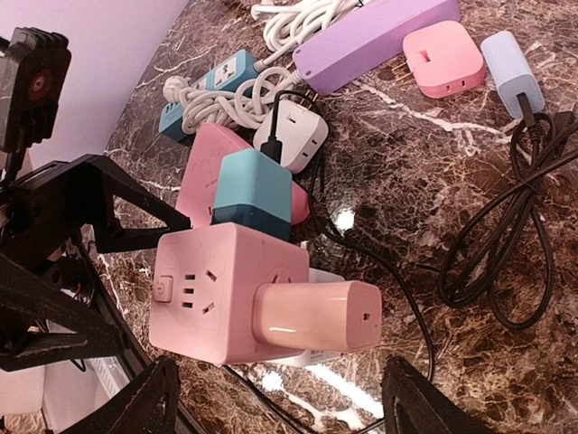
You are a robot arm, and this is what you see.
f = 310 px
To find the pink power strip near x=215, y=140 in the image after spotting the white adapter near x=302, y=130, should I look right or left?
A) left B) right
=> A
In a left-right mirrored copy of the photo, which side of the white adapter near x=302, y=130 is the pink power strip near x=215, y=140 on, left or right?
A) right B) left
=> A
